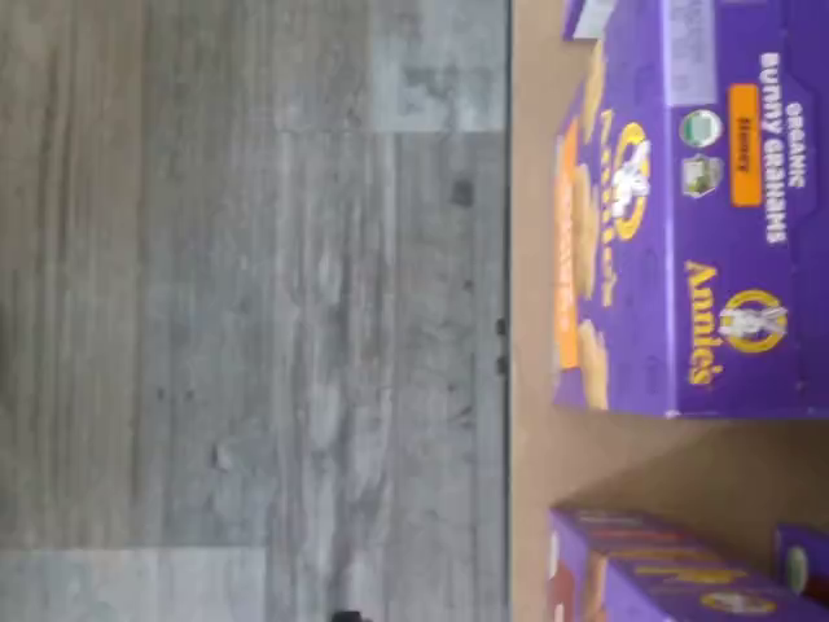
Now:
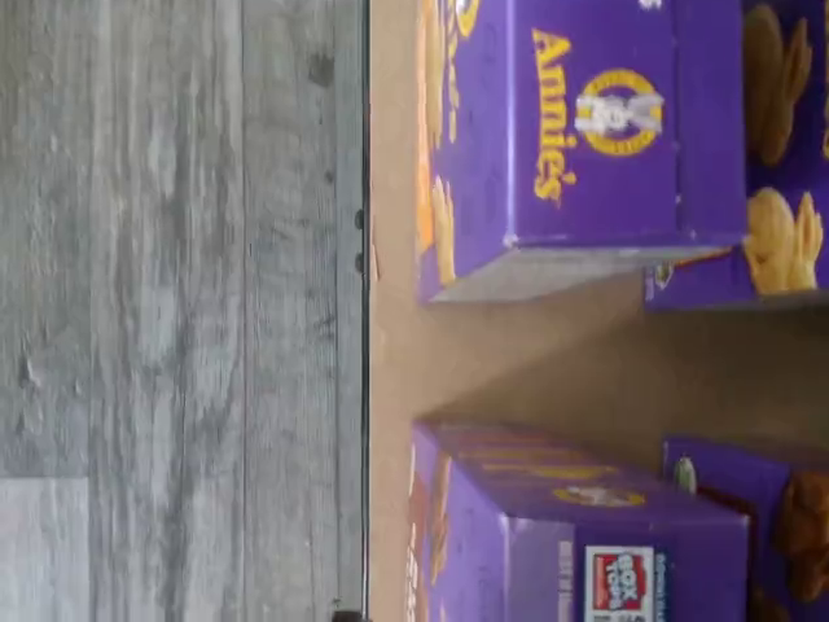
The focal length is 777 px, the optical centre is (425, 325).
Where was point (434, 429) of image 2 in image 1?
[574, 520]
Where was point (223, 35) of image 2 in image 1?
[381, 170]
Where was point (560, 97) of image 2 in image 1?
[708, 310]
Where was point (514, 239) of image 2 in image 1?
[677, 413]
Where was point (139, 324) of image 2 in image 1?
[309, 415]
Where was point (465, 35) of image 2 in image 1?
[625, 238]
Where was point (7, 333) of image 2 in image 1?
[202, 422]
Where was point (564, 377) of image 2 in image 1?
[687, 474]
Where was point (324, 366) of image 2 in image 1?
[463, 451]
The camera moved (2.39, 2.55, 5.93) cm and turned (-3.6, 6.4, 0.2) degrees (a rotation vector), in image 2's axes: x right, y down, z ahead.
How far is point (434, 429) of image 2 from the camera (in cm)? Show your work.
In image 1: (574, 520)
Lens distortion: small
Without the rotation = (574, 520) rotated by (3.6, -6.4, -0.2) degrees = (485, 466)
Parallax in x = 485 - 434 = 51 px
Pixels from centre = 485 - 425 = 60 px
Depth = (focal length * move right - pixels from centre * move ahead) / parallax = (777 * 2.39 - 60 * 5.93) / 51 = (1857.03 - 355.8) / 51 = 1501.23 / 51 = 29.4 cm
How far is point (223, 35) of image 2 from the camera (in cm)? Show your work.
In image 1: (381, 170)
Lens distortion: small
Without the rotation = (381, 170) rotated by (3.6, -6.4, -0.2) degrees = (291, 116)
Parallax in y = 116 - 35 = 81 px
Pixels from centre = 116 - 325 = -209 px
Depth = (focal length * move down - pixels from centre * move ahead) / parallax = (777 * 2.55 - (-209) * 5.93) / 81 = (1981.35 - (-1239.37)) / 81 = 3220.72 / 81 = 39.8 cm
